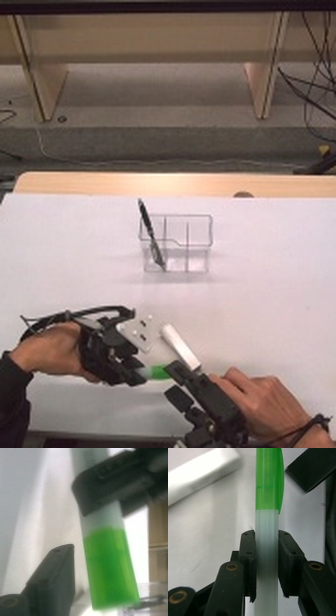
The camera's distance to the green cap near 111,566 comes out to 111 mm.
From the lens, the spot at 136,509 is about 142 mm away.
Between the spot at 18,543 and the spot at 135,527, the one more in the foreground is the spot at 18,543.
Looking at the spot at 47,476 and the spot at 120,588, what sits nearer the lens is the spot at 120,588.
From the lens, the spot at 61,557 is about 89 mm away.
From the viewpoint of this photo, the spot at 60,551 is 94 mm away.
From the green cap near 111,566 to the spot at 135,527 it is 360 mm.
